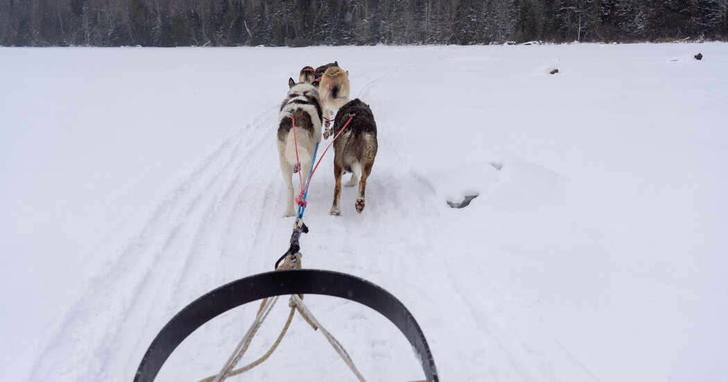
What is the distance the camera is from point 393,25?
5316cm

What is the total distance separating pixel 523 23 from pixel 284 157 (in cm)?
5069

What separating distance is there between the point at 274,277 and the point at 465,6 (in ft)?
185

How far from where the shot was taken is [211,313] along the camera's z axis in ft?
5.08

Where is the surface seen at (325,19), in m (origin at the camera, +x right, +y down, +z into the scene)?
(-5.71, -25.37, 55.38)

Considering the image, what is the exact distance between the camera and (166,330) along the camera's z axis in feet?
4.45

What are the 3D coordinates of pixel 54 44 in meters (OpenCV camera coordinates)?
(-59.86, -28.36, 72.12)

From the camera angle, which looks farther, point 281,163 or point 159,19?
point 159,19

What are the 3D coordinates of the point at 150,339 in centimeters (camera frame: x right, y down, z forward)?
(-126, 88, 221)

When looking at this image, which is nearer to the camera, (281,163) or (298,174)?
(281,163)

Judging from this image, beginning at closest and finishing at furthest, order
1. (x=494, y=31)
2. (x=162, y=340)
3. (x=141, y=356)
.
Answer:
(x=162, y=340)
(x=141, y=356)
(x=494, y=31)

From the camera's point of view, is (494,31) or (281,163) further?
(494,31)

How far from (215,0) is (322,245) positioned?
75954 mm

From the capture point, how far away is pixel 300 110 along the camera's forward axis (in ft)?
13.8

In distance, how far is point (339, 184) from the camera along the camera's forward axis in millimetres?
4133

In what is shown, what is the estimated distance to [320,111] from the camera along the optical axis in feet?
16.4

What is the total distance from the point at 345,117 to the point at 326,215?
52.0 inches

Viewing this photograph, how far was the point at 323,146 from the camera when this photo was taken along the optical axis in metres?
6.81

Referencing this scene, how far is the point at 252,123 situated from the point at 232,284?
6.85m

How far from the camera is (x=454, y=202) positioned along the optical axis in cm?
419

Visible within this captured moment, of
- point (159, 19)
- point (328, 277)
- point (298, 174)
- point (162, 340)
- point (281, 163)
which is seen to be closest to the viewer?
point (162, 340)

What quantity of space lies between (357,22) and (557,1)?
26338mm

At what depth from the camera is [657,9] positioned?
37719 millimetres
